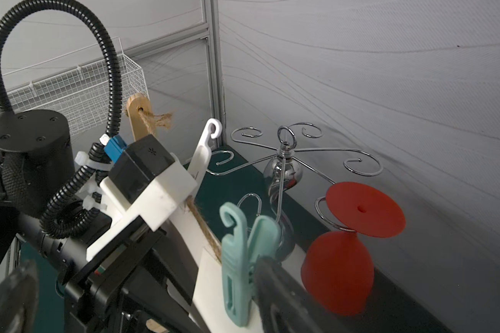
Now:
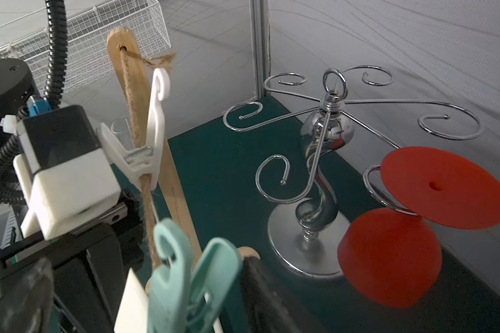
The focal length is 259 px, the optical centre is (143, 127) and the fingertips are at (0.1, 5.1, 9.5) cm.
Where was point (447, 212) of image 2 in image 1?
[371, 226]
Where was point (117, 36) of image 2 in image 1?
[137, 100]
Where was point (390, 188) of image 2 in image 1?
[334, 213]
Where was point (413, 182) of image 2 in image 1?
[348, 207]
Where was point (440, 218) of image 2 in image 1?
[368, 231]
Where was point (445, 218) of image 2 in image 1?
[371, 231]
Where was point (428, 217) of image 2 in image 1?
[361, 231]
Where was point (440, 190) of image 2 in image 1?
[364, 212]
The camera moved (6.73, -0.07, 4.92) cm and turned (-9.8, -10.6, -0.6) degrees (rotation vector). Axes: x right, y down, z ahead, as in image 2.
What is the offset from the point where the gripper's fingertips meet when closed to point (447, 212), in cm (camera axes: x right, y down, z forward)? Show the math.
Same point in image 1: (371, 226)
Lens distortion: small, but non-square pixels can throw off triangulation
Depth by eye ≈ 20.0 cm
Right of the camera ≈ 23.6 cm
Down from the camera ≈ 6.2 cm
Offset = (right, down, depth) − fingertips = (23.6, 6.2, 20.0) − (0.1, 5.1, 9.5) = (23.5, 1.1, 10.5) cm
If I closed now, would that point be between the fingertips? no
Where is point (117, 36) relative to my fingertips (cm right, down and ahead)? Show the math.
Same point in image 1: (137, 100)
Lens distortion: small
With the camera's turn undone = (137, 100) rotated by (9.8, 10.6, 0.6) degrees = (187, 53)
Shift in x = 187 − 117 = 70 px
Pixels from centre = 187 − 143 = 44 px
Depth = (focal length × move right − pixels from centre × move ahead) ÷ shift = (259 × 6.73 − 44 × 4.92) ÷ 70 = (1743.07 − 216.48) ÷ 70 = 1526.59 ÷ 70 = 21.8 cm
Right of the camera ≈ -2.2 cm
Down from the camera ≈ -7.1 cm
Offset = (right, down, depth) − fingertips = (-2.2, -7.1, 21.8) − (0.1, 5.1, 9.5) = (-2.3, -12.2, 12.3) cm
If I closed now, would that point be between the fingertips? no
